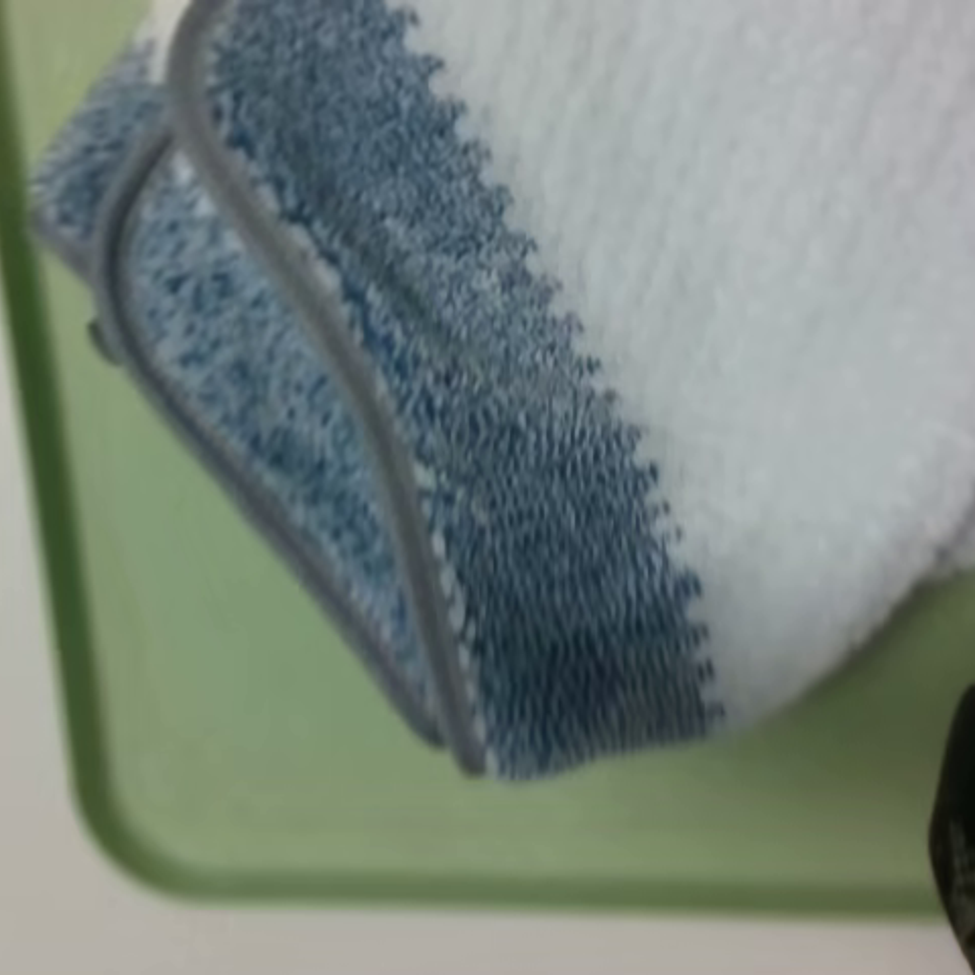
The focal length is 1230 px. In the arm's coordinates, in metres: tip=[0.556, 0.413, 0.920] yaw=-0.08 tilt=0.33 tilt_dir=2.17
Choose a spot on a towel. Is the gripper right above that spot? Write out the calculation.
Towel: at (581, 326)
Spot straight below the gripper: (517, 560)
Offset right in the picture ≈ 0.012 m
Offset up in the picture ≈ 0.044 m
Picture right, in the arm's axes = (cos(yaw), sin(yaw)) = (cos(-0.08), sin(-0.08)) = (0.997, -0.080)
Picture up, in the arm's axes = (-sin(yaw), cos(yaw)) = (0.080, 0.997)
Move = offset right * picture right + offset up * picture up = 0.012 * (0.997, -0.080) + 0.044 * (0.080, 0.997) = (0.015, 0.043) m
Goal = tip + move = (0.556, 0.413) + (0.015, 0.043) = (0.571, 0.456) m
Distance to move = sqrt(0.015^2 + 0.043^2) = 0.046 m
Lined up (within 0.02 m)? 0.046 >= 0.02, so no
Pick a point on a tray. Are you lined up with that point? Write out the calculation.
Tray: at (244, 762)
Spot straight below the gripper: (517, 560)
Offset right in the picture ≈ -0.079 m
Offset up in the picture ≈ -0.073 m
Picture right, in the arm's axes = (cos(yaw), sin(yaw)) = (cos(-0.08), sin(-0.08)) = (0.997, -0.080)
Picture up, in the arm's axes = (-sin(yaw), cos(yaw)) = (0.080, 0.997)
Move = offset right * picture right + offset up * picture up = -0.079 * (0.997, -0.080) + (-0.073) * (0.080, 0.997) = (-0.085, -0.066) m
Goal = tip + move = (0.556, 0.413) + (-0.085, -0.066) = (0.471, 0.347) m
Distance to move = sqrt((-0.085)^2 + (-0.066)^2) = 0.108 m
Lined up (within 0.02 m)? 0.108 >= 0.02, so no
